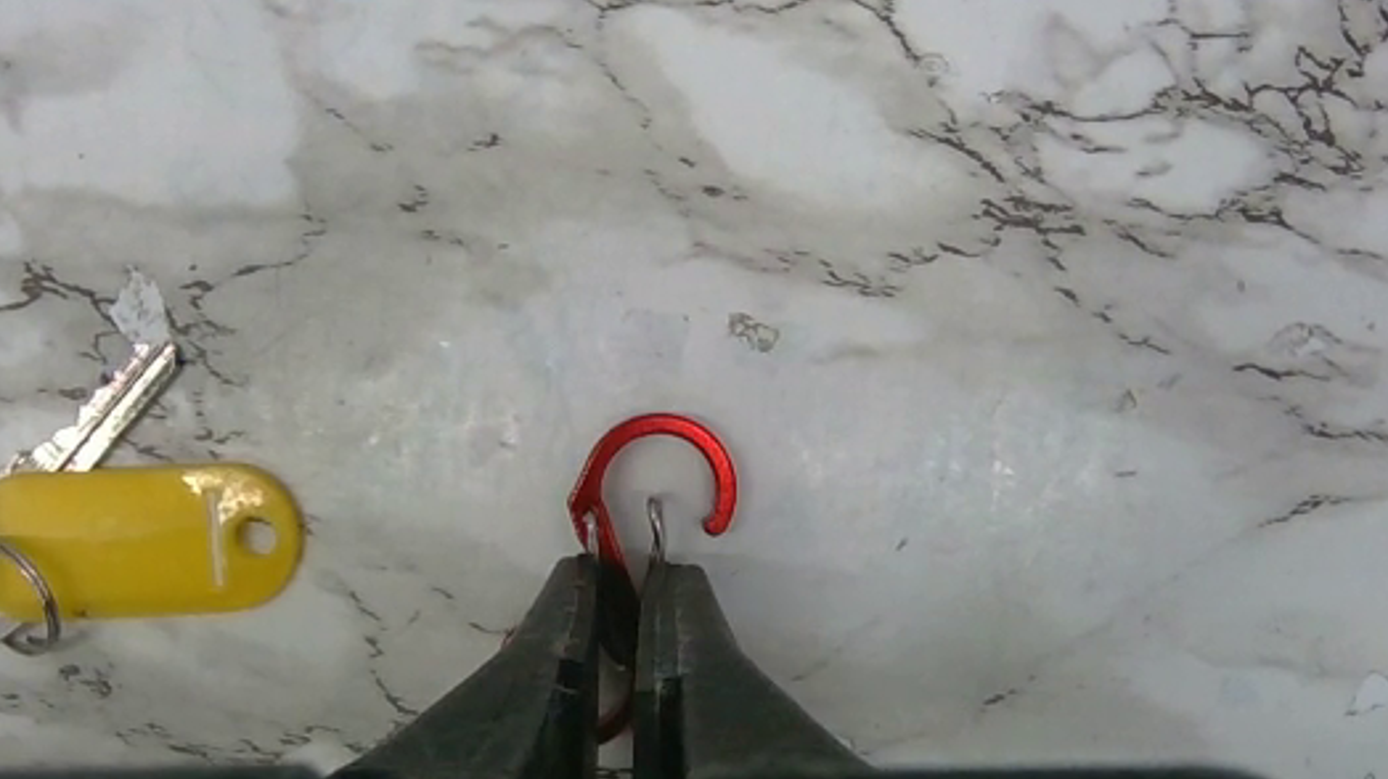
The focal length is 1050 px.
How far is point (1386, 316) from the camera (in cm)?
15.1
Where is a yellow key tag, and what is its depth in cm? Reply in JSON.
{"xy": [170, 539], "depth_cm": 15.1}
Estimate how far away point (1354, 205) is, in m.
0.150
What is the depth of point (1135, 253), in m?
0.151
